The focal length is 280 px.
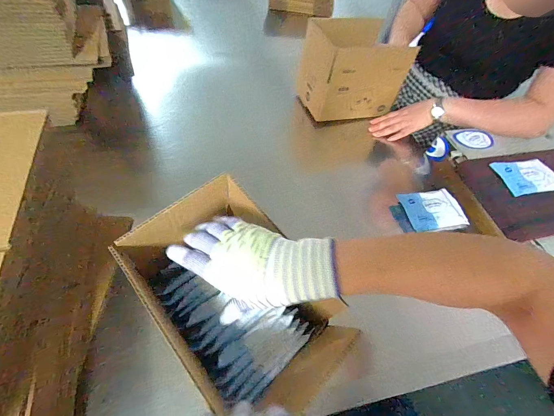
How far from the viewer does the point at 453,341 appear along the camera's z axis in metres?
0.412

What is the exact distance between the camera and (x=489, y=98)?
85.7 centimetres

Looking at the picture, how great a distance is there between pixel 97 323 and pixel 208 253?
294mm

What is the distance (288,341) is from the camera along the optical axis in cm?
36.3

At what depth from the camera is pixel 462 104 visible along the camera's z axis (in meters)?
0.922

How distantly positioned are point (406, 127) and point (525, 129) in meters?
0.368

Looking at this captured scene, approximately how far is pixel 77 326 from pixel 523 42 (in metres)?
1.182

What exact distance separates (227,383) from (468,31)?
1088 millimetres

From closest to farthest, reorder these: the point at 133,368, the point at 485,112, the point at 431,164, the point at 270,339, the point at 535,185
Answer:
the point at 270,339, the point at 133,368, the point at 535,185, the point at 431,164, the point at 485,112

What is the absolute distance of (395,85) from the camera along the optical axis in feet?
2.527

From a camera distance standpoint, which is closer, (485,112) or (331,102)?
(331,102)

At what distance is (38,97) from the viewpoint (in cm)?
63.0

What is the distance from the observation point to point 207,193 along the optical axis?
1.185ft

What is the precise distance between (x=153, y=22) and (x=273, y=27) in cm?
57.8

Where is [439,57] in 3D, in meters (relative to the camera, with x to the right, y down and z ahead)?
(0.537, -0.496, 0.917)

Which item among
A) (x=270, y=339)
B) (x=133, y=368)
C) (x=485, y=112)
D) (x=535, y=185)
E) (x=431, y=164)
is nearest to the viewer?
(x=270, y=339)

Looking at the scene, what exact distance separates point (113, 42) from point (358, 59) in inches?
26.76

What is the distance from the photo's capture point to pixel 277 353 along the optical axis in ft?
1.168

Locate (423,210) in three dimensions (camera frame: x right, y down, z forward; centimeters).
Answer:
(32.1, 0.5, 60.9)

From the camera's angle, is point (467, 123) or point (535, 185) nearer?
point (535, 185)

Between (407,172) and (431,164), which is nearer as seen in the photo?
(431,164)

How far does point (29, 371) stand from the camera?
320mm

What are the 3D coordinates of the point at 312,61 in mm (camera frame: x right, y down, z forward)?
(92, -384, 729)
